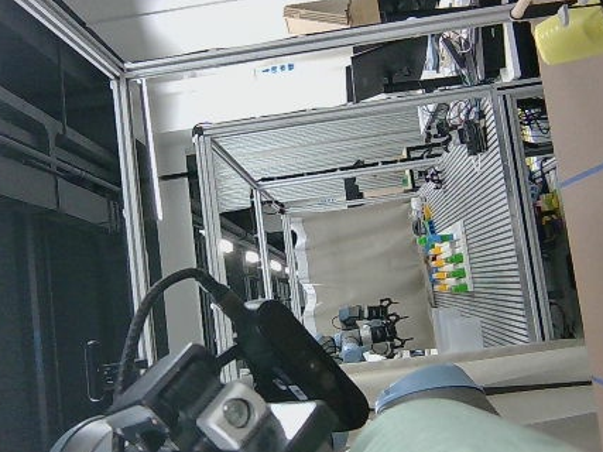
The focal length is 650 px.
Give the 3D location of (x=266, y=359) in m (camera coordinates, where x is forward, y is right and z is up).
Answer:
(0.372, -0.020, -0.076)

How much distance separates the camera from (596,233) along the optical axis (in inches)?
43.63

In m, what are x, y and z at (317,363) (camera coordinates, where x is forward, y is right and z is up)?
(0.378, 0.009, -0.080)

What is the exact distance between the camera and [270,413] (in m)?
0.287

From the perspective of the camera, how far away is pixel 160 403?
11.34 inches

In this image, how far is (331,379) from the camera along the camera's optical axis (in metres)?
0.380

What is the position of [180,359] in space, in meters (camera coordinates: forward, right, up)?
(0.305, -0.057, -0.063)

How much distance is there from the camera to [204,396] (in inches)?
11.92

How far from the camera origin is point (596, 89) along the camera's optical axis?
1.041 meters

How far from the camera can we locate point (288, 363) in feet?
1.212

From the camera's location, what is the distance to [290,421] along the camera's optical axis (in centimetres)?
27.5

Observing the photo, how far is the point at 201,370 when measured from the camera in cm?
31.0
